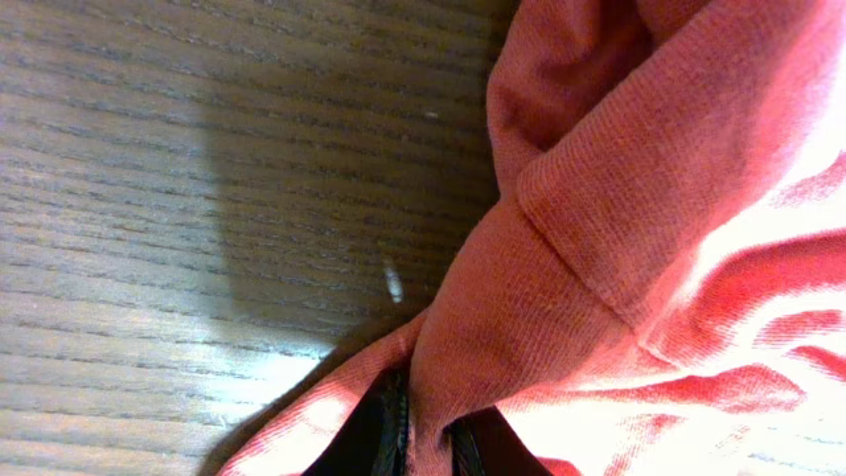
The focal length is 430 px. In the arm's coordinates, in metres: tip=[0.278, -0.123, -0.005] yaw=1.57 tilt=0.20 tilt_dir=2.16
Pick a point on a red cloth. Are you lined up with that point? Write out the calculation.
Red cloth: at (632, 317)
Spot straight below the gripper: (421, 391)
Gap right in the picture ≈ 0.038 m
Gap up in the picture ≈ 0.023 m
Picture right, in the arm's axes = (cos(yaw), sin(yaw)) = (cos(1.57), sin(1.57)) = (0.001, 1.000)
Picture up, in the arm's axes = (-sin(yaw), cos(yaw)) = (-1.000, 0.001)
Move = gap right · picture right + gap up · picture up = 0.038 · (0.001, 1.000) + 0.023 · (-1.000, 0.001) = (-0.023, 0.038) m
New position = tip + move = (0.278, -0.123) + (-0.023, 0.038) = (0.255, -0.085) m
Length of the move = √((-0.023)² + 0.038²) = 0.044 m
Lined up (within 0.02 m)? 0.044 ≥ 0.02, so no
